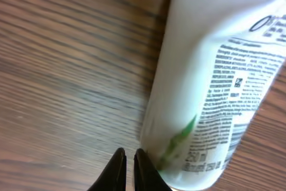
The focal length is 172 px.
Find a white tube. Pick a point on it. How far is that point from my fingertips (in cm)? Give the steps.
Where the fingertips would meet: at (128, 157), depth ≈ 9.5 cm
White tube: at (210, 90), depth ≈ 9.2 cm
Forward = object depth − fingertip depth = 9.2 − 9.5 = -0.3 cm
Right of the fingertips ≈ 4.4 cm
Down from the fingertips ≈ -3.7 cm
Total distance = √(forward² + right² + down²) = √((-0.3)² + 4.4² + (-3.7)²) = 5.8 cm
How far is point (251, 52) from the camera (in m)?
0.09
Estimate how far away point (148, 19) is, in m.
0.10
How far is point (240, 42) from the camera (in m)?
0.09
